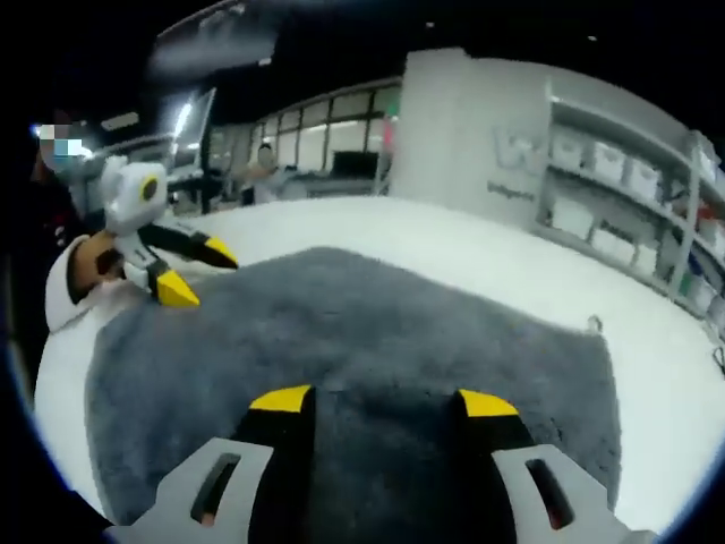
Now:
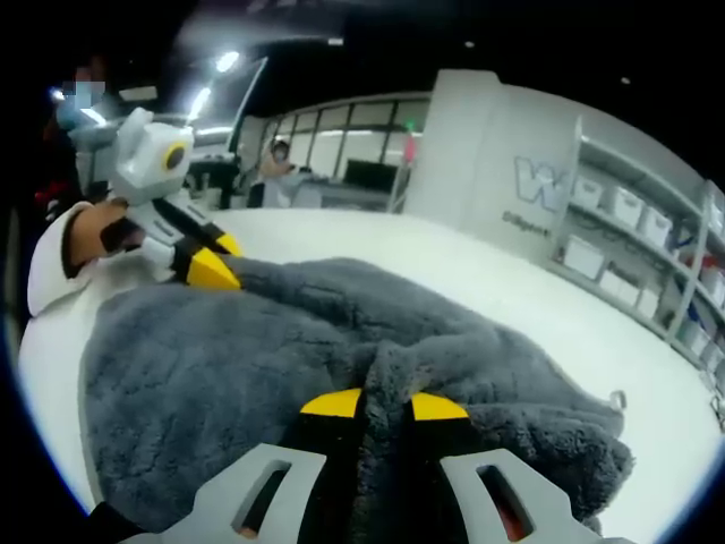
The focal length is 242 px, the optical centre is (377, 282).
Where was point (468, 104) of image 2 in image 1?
[439, 83]
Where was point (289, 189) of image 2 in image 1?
[276, 188]
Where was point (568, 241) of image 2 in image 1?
[554, 204]
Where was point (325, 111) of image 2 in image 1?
[306, 108]
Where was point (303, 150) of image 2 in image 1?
[290, 148]
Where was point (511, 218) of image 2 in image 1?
[495, 187]
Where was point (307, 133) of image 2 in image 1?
[292, 131]
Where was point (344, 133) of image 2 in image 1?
[328, 126]
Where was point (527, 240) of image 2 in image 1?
[514, 208]
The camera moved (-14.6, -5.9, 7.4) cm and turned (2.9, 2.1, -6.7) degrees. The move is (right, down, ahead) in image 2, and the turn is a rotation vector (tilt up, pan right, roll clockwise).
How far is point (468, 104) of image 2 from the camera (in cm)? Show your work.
Same point in image 1: (439, 83)
Lens distortion: too large to triangulate
Estimated depth ≈ 199.4 cm
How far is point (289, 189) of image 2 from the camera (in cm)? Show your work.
Same point in image 1: (276, 188)
Lens distortion: too large to triangulate
Estimated depth ≈ 216.1 cm
